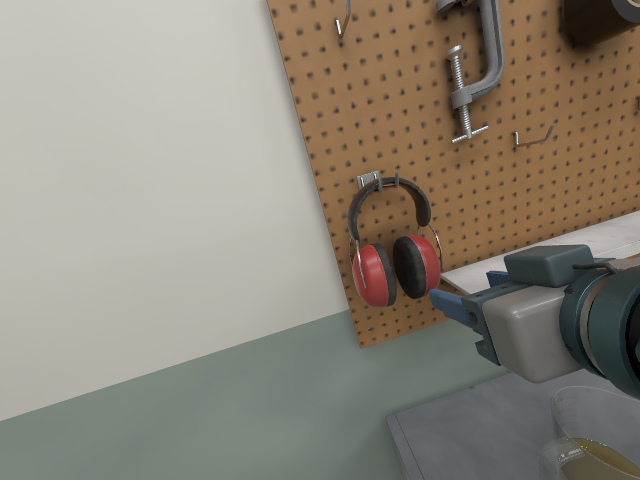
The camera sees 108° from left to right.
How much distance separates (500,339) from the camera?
15.2cm

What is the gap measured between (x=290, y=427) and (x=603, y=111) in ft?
2.76

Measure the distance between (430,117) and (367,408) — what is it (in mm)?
602

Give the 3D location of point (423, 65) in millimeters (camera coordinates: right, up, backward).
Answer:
(149, 252, -337)

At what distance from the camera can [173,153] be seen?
34.3 cm

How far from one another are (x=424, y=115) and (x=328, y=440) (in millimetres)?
697

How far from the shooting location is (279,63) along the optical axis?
33.1 cm

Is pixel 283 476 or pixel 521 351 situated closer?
pixel 521 351

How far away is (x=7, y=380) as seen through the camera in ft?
1.32

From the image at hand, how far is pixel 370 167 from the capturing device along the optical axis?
1.200ft

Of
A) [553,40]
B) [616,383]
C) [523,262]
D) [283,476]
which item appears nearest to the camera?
[616,383]

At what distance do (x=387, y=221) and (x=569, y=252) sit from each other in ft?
0.82

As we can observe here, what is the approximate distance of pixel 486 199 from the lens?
16.04 inches

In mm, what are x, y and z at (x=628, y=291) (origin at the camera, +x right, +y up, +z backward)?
(147, -25, -111)

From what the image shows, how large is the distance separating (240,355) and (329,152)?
405 mm

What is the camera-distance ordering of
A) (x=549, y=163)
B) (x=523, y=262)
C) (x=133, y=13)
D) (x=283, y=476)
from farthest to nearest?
(x=283, y=476)
(x=549, y=163)
(x=133, y=13)
(x=523, y=262)

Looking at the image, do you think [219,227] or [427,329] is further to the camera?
[427,329]

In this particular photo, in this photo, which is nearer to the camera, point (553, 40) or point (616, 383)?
point (616, 383)

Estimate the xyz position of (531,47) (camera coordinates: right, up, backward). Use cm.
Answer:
(31.7, 28.8, -35.0)

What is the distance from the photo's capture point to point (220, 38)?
314mm

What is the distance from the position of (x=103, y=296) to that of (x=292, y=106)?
432 mm

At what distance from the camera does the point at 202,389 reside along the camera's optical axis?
0.46m

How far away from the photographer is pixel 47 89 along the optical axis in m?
0.30
